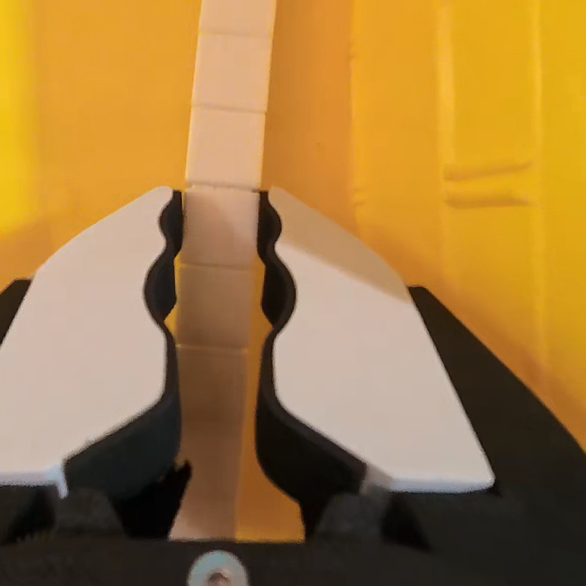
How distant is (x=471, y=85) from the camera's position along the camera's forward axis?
111 mm

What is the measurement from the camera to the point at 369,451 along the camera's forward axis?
0.07 meters

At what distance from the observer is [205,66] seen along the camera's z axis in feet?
0.40

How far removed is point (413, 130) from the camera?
0.435 feet

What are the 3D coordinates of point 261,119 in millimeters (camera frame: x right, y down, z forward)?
(-9, -44, 126)

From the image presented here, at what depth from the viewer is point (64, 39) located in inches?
5.62

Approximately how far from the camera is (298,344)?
0.09 m

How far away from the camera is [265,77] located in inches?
4.91

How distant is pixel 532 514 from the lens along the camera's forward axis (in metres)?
0.07

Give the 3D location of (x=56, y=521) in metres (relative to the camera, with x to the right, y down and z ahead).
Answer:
(-0.027, 0.025, 0.060)

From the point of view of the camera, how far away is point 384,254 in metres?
0.15
